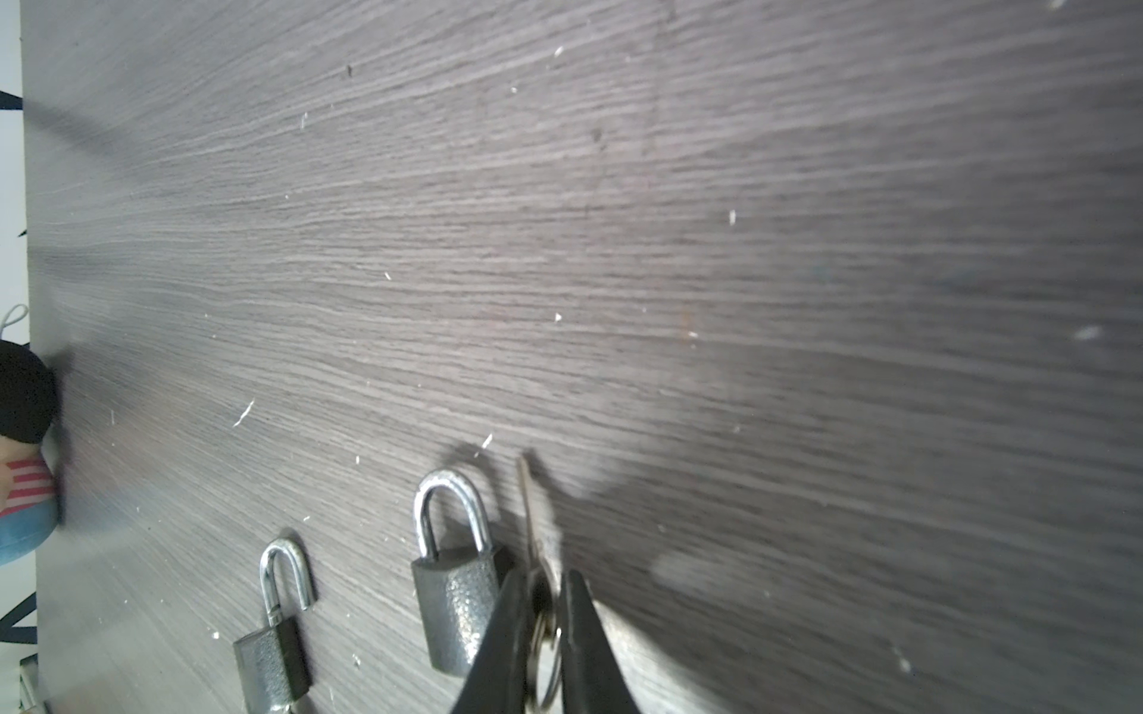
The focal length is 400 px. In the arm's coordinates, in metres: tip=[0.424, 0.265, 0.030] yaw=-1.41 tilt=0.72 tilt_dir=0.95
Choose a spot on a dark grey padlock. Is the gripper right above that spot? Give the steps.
Dark grey padlock: pixel (457, 594)
Going straight down, the gripper lands at: (541, 589)
Offset right in the picture: about -0.026 m
Offset up in the picture: about -0.008 m
Picture right, in the arm's axes = (cos(yaw), sin(yaw)) = (cos(-1.41), sin(-1.41)) = (0.160, -0.987)
Picture up, in the arm's axes = (-sin(yaw), cos(yaw)) = (0.987, 0.160)
Move = offset right * picture right + offset up * picture up = -0.026 * (0.160, -0.987) + (-0.008) * (0.987, 0.160) = (-0.012, 0.024) m
New position = tip + move = (0.424, 0.265) + (-0.012, 0.024) = (0.412, 0.289) m
Length of the move = sqrt((-0.012)^2 + 0.024^2) = 0.027 m
Lined up (within 0.02 m)? 0.027 >= 0.02, so no
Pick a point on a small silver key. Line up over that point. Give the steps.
Small silver key: pixel (527, 506)
Going straight down, the gripper lands at: (541, 589)
Offset right in the picture: about -0.011 m
Offset up in the picture: about 0.014 m
Picture right, in the arm's axes = (cos(yaw), sin(yaw)) = (cos(-1.41), sin(-1.41)) = (0.160, -0.987)
Picture up, in the arm's axes = (-sin(yaw), cos(yaw)) = (0.987, 0.160)
Move = offset right * picture right + offset up * picture up = -0.011 * (0.160, -0.987) + 0.014 * (0.987, 0.160) = (0.012, 0.013) m
New position = tip + move = (0.424, 0.265) + (0.012, 0.013) = (0.436, 0.278) m
Length of the move = sqrt(0.012^2 + 0.013^2) = 0.018 m
Lined up before moving (within 0.02 m)? 0.018 < 0.02, so yes
